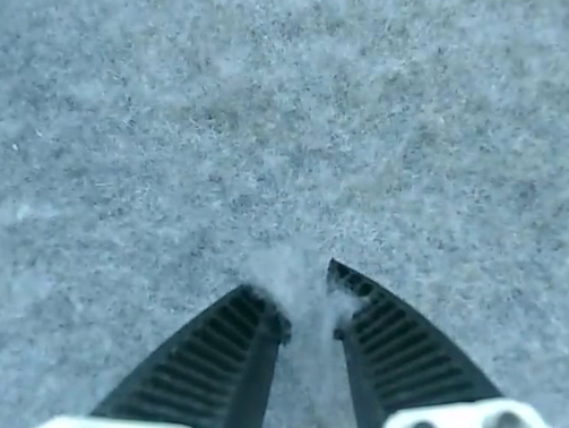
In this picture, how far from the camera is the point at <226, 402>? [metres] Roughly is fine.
0.09

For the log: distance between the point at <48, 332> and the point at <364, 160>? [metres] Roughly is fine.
0.10

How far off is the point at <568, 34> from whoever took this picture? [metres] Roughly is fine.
0.12

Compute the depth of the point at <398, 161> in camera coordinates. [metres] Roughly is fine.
0.13

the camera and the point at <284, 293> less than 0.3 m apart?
yep

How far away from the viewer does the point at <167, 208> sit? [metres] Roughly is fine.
0.14

